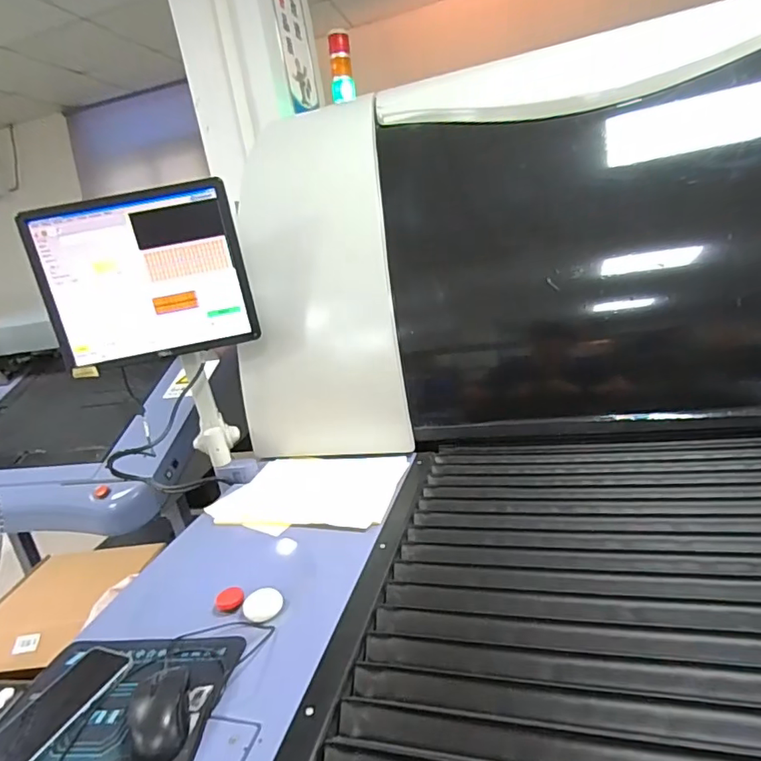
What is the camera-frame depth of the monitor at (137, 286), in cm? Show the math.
Opposite edges: (39, 291), (242, 254)
True size across the line of sight ≈ 39.3 cm
Size in the image = √((242 − 39)² + (291 − 254)²) = 206 px
Focal length ≈ 510 px
Distance = focal length × true size / size in the image = 510 × 39.3 / 206 = 97.3 cm
